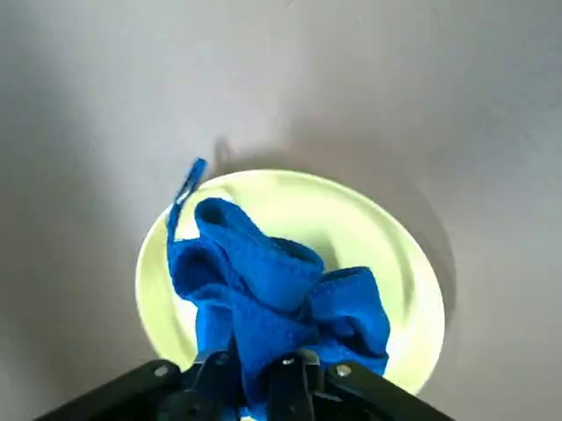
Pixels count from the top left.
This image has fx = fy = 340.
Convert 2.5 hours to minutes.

150 minutes

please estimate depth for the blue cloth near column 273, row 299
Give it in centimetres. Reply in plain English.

11.6 centimeters from the camera.

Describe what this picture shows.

A black gripper is at a crumpled blue cloth over a pale yellow-green plate on a plain grey surface.

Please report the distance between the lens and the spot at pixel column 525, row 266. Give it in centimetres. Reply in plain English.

Depth: 18.6 centimeters.

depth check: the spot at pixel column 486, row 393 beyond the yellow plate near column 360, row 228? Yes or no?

Yes.

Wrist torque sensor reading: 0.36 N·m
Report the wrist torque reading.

The wrist torque reads 0.36 N·m.

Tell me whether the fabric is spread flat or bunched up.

Bunched up

